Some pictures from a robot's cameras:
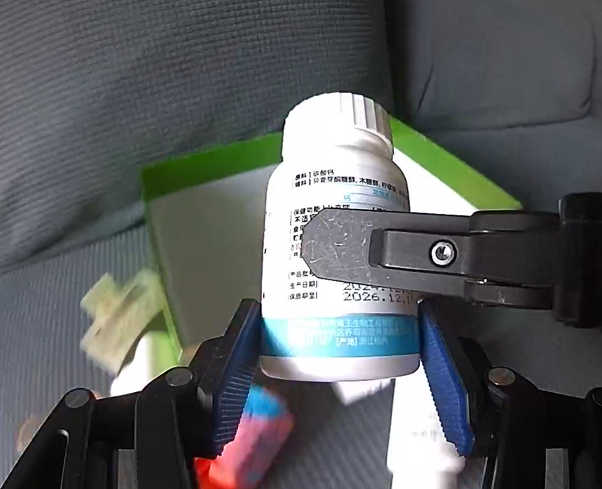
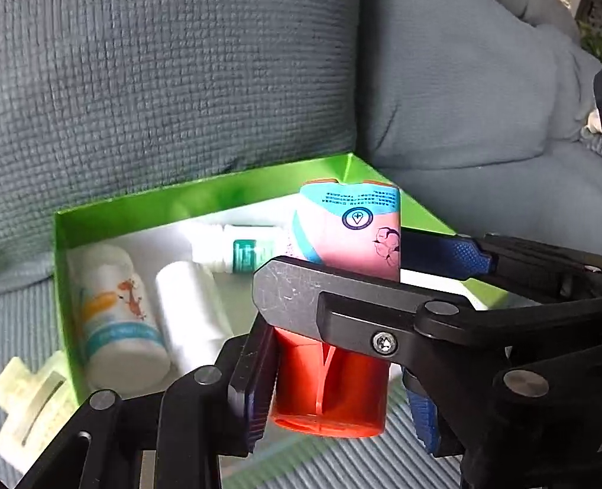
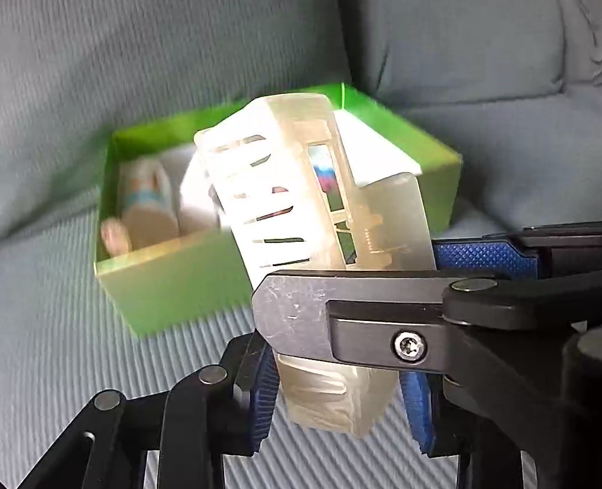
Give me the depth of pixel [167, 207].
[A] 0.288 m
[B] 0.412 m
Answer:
A
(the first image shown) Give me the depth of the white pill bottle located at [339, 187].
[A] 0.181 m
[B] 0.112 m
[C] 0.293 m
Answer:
B
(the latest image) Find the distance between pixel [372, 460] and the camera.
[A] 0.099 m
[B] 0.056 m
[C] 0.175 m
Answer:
C
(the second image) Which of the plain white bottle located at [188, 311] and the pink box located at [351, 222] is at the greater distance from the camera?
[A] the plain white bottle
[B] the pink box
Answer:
A
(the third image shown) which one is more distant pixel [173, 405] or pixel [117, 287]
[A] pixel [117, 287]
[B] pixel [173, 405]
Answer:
A
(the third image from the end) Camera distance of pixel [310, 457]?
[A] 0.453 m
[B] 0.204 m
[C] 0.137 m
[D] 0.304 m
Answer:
B
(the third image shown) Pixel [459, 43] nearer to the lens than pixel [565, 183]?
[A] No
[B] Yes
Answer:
A
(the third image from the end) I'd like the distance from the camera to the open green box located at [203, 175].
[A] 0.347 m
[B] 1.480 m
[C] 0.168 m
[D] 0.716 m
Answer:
A
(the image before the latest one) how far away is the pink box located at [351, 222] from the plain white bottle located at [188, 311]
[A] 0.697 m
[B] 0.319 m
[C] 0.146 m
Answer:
C
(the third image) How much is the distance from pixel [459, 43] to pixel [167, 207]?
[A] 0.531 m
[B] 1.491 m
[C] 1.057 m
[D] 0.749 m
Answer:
A
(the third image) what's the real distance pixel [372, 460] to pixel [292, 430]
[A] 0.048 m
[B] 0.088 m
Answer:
A
